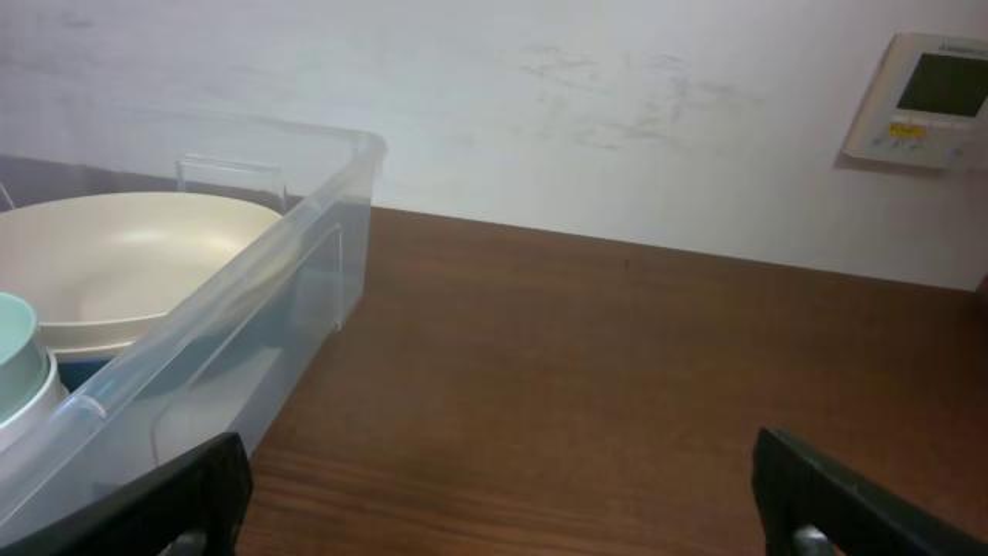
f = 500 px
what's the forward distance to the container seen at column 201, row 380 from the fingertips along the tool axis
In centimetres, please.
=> 10.3
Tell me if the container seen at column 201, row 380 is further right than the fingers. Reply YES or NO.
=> NO
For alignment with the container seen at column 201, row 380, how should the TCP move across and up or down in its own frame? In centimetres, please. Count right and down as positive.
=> [-12.4, 5.8]
